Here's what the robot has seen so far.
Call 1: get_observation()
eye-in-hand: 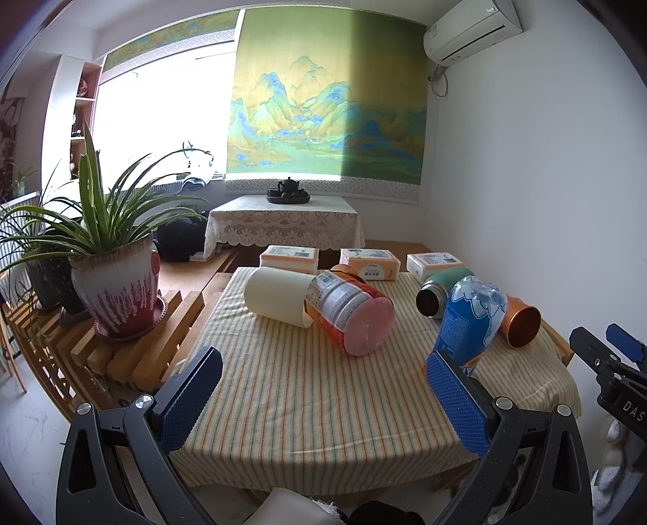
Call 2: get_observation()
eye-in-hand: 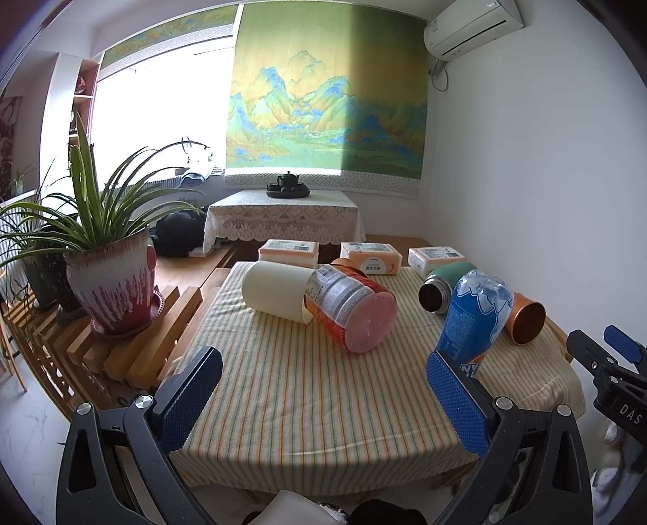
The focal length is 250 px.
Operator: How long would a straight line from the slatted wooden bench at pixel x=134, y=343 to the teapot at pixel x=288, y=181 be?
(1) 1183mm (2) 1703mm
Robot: (1)
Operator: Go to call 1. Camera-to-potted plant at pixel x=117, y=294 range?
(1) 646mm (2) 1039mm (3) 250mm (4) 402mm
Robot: (3)
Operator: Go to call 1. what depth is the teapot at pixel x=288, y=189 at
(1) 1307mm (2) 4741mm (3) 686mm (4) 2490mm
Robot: (1)
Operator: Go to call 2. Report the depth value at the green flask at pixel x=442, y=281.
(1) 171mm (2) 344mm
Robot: (2)
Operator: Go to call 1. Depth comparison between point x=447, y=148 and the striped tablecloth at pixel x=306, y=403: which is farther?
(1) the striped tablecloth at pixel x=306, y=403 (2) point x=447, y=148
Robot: (2)
